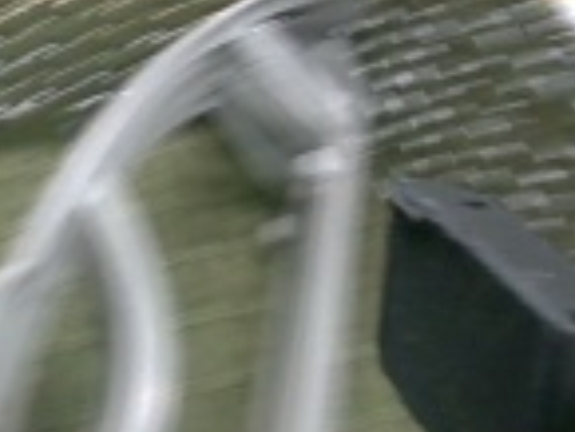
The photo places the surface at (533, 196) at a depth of 0.284 metres.
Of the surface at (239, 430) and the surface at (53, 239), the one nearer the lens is the surface at (53, 239).
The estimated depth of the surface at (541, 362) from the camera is 0.079 metres.
